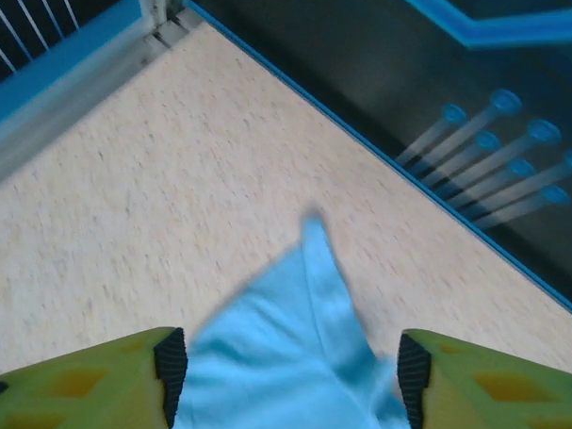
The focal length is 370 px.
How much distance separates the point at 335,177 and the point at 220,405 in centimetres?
22.7

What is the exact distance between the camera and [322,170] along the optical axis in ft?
1.200

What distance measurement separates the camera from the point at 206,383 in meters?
0.288

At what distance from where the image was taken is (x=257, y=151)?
35.7cm

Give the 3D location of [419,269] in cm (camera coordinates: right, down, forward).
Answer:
(13.0, 5.3, 35.7)

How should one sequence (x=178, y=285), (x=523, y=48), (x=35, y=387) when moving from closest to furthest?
1. (x=35, y=387)
2. (x=523, y=48)
3. (x=178, y=285)

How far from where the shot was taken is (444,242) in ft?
1.220

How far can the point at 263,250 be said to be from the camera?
329mm

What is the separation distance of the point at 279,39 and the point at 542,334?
398 millimetres

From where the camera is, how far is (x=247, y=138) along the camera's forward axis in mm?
358

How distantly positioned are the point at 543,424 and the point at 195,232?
0.955 ft

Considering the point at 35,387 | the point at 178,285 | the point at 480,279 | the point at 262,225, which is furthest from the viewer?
the point at 480,279

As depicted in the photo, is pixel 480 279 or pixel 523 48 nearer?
pixel 523 48

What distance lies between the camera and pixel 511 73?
26.2 centimetres

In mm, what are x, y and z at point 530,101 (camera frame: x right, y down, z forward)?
(180, -83, 268)

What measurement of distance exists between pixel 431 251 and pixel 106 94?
351mm

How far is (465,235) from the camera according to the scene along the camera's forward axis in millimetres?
380

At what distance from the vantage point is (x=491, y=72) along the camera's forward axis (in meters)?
0.269

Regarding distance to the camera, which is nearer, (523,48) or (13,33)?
(523,48)

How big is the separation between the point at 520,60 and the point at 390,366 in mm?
260

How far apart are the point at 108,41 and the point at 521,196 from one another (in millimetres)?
429

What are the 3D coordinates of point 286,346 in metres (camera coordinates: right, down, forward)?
(0.000, 0.110, 0.306)

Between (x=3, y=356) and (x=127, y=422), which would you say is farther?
(x=3, y=356)
